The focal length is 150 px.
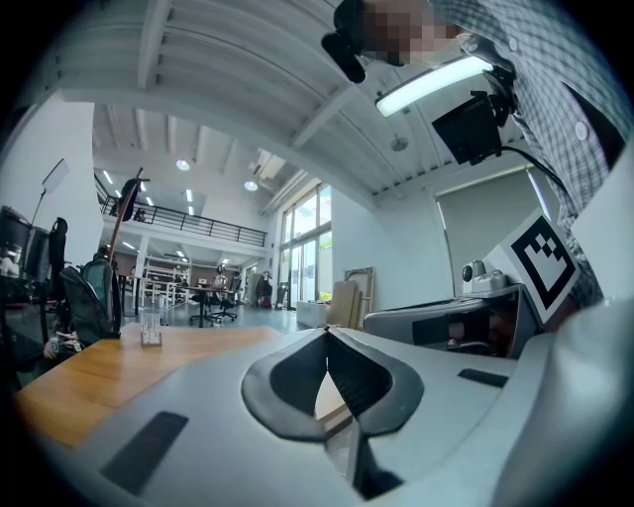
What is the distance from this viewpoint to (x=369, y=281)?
8.919 ft

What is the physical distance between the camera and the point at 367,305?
2.585 metres

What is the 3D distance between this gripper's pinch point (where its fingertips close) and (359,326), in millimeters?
2818

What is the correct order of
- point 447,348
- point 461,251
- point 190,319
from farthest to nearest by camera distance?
point 190,319 > point 461,251 > point 447,348

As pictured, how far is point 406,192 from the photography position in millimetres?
2395

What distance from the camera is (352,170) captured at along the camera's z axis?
88.71 inches

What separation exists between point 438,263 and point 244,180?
6.454 metres

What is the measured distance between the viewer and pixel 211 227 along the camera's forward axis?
4.819m

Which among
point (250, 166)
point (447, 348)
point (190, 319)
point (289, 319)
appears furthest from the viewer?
point (250, 166)

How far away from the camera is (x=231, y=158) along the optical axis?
4.015 metres

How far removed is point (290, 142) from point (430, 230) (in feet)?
8.047

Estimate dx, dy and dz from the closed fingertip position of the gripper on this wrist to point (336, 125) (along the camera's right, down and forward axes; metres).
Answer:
(0.151, -1.592, 1.352)

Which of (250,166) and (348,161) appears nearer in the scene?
(348,161)

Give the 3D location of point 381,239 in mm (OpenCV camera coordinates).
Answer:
(1125, -283, 2745)

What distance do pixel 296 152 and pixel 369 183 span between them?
1.517 metres

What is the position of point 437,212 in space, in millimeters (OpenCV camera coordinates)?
(1917, -698, 2112)

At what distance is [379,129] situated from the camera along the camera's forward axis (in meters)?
1.485

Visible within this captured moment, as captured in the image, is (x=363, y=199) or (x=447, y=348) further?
(x=363, y=199)

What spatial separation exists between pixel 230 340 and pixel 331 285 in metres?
3.122

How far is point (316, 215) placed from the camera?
4449 mm

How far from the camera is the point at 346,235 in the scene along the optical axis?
131.95 inches

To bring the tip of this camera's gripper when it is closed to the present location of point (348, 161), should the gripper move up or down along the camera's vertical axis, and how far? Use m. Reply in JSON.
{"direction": "up", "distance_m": 1.462}

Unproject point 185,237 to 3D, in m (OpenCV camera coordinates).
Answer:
(-4.838, -0.594, 4.190)

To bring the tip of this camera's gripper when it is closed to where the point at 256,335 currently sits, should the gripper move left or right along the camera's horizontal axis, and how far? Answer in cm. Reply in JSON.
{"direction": "left", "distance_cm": 42.8}

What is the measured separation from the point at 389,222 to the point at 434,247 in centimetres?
92.9

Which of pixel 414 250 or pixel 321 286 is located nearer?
pixel 414 250

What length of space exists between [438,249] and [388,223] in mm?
1008
